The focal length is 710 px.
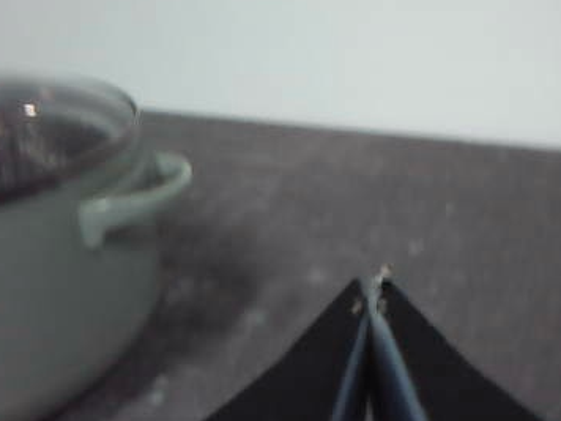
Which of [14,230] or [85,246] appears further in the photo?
[85,246]

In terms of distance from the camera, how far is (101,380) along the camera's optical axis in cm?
43.0

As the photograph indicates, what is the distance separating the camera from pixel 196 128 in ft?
2.773

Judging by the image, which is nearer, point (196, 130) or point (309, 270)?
point (309, 270)

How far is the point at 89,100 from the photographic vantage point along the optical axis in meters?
0.462

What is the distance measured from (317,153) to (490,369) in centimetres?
38.5

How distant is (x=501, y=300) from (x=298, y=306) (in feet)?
0.461

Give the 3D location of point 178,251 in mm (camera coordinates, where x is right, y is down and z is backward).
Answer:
(-78, 31, -571)

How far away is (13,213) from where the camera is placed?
330mm

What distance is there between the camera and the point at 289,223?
609mm

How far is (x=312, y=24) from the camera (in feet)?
2.611

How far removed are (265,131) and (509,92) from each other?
28.2cm

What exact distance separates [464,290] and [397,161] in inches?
10.20

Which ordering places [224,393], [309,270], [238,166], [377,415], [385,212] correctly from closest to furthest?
[377,415]
[224,393]
[309,270]
[385,212]
[238,166]

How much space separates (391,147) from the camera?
0.769 metres

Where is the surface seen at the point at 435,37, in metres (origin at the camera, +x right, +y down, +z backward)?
(0.169, -0.190, -0.753)

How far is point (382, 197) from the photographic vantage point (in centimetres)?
64.9

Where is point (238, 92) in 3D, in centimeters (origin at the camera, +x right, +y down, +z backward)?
(-5.0, -14.3, -86.3)

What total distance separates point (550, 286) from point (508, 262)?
0.042m

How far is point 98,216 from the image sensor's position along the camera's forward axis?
1.167 feet

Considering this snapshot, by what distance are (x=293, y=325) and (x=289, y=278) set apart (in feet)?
0.200

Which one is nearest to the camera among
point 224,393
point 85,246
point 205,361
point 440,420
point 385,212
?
point 440,420

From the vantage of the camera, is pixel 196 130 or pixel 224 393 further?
pixel 196 130
